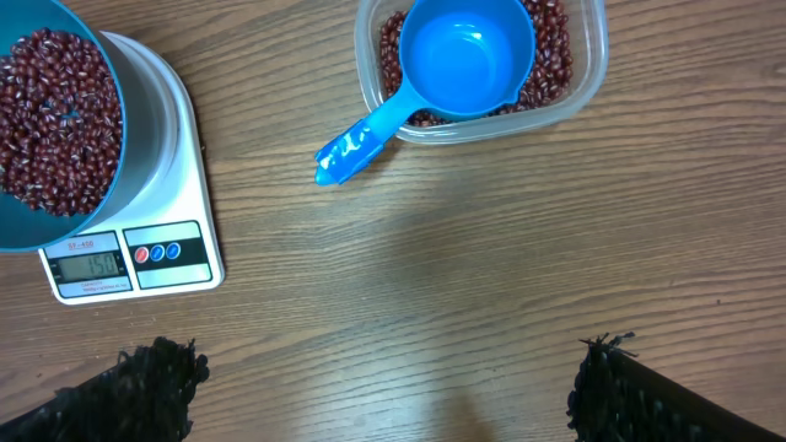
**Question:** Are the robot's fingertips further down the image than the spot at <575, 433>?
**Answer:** no

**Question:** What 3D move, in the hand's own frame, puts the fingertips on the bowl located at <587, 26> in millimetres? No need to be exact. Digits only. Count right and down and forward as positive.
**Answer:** 128, -79, 217

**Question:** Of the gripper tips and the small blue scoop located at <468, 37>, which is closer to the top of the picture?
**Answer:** the small blue scoop located at <468, 37>

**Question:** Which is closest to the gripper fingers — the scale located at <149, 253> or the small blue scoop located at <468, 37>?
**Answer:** small blue scoop

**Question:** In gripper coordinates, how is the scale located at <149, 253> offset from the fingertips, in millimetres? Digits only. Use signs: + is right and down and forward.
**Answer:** -206, 95, 221

